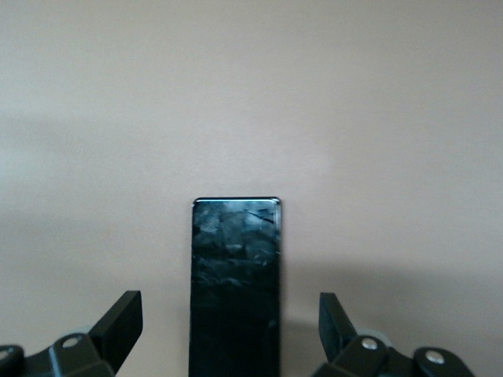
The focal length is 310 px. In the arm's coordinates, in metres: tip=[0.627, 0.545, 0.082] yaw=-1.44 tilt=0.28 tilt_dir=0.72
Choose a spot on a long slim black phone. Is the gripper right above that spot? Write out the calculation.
Long slim black phone: pixel (235, 283)
Spot straight below the gripper: (253, 277)
Gap right in the image ≈ -0.014 m
Gap up in the image ≈ -0.005 m
Image right, in the arm's axes = (cos(yaw), sin(yaw)) = (cos(-1.44), sin(-1.44)) = (0.130, -0.991)
Image up, in the arm's axes = (-sin(yaw), cos(yaw)) = (0.991, 0.130)
Move = gap right × image right + gap up × image up = -0.014 × (0.130, -0.991) + (-0.005) × (0.991, 0.130) = (-0.007, 0.013) m
Goal = tip + move = (0.627, 0.545) + (-0.007, 0.013) = (0.620, 0.558) m
Distance to move = √((-0.007)² + 0.013²) = 0.015 m
Lined up (within 0.02 m)? 0.015 < 0.02, so yes
